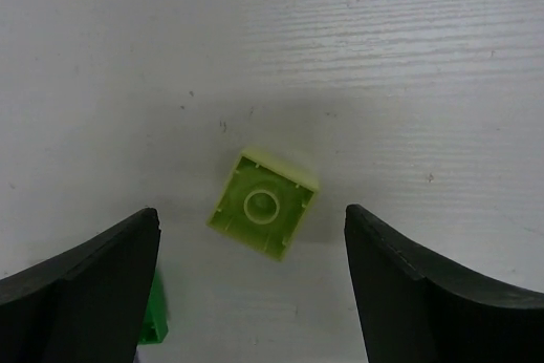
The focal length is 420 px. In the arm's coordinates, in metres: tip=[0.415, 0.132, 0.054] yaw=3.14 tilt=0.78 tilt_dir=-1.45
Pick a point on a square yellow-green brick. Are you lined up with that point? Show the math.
Square yellow-green brick: pixel (269, 194)
Going straight down, the gripper lands at: (253, 212)
Error right in the image ≈ 0.006 m
Error up in the image ≈ 0.007 m
Image right, in the arm's axes = (cos(yaw), sin(yaw)) = (cos(3.14), sin(3.14)) = (-1.000, 0.002)
Image up, in the arm's axes = (-sin(yaw), cos(yaw)) = (-0.002, -1.000)
Move = error right × image right + error up × image up = 0.006 × (-1.000, 0.002) + 0.007 × (-0.002, -1.000) = (-0.006, -0.007) m
Goal = tip + move = (0.415, 0.132) + (-0.006, -0.007) = (0.409, 0.125) m
Length of the move = √((-0.006)² + (-0.007)²) = 0.009 m
Lined up (within 0.02 m)? 0.009 < 0.02, so yes
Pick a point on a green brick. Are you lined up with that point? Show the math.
Green brick: pixel (155, 328)
Going straight down, the gripper lands at: (253, 212)
Error right in the image ≈ -0.046 m
Error up in the image ≈ -0.055 m
Image right, in the arm's axes = (cos(yaw), sin(yaw)) = (cos(3.14), sin(3.14)) = (-1.000, 0.002)
Image up, in the arm's axes = (-sin(yaw), cos(yaw)) = (-0.002, -1.000)
Move = error right × image right + error up × image up = -0.046 × (-1.000, 0.002) + (-0.055) × (-0.002, -1.000) = (0.046, 0.055) m
Goal = tip + move = (0.415, 0.132) + (0.046, 0.055) = (0.461, 0.187) m
Length of the move = √(0.046² + 0.055²) = 0.072 m
Lined up (within 0.02 m)? 0.072 ≥ 0.02, so no
